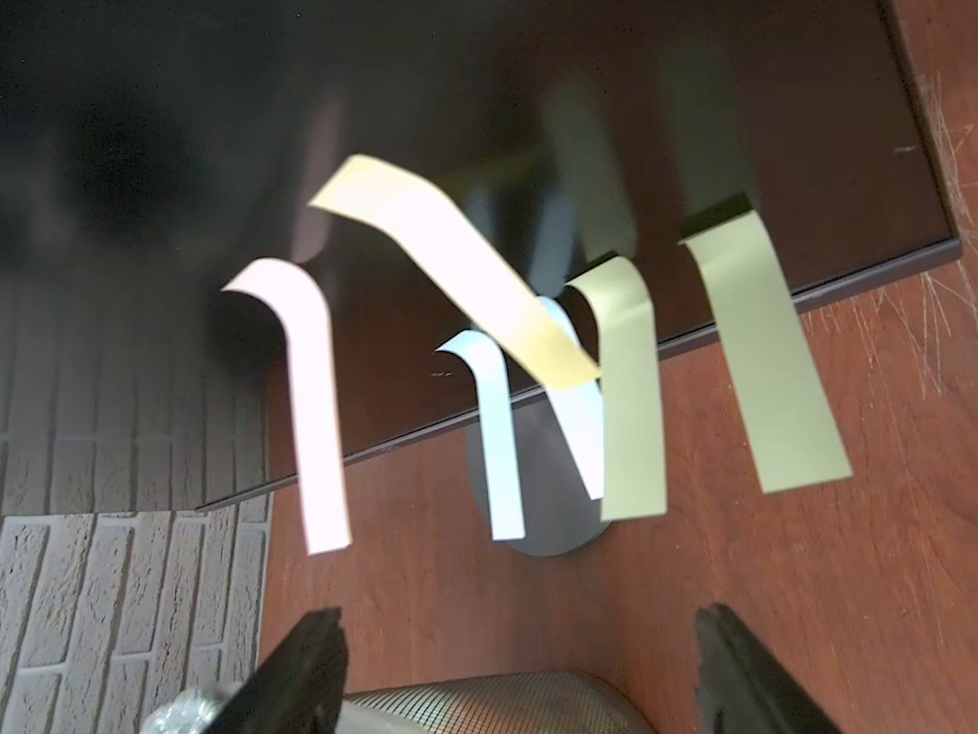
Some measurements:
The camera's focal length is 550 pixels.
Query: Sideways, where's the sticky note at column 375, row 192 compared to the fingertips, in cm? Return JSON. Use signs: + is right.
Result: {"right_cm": -3.4}
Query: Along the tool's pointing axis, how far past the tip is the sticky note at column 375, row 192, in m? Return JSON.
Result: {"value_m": 0.061}
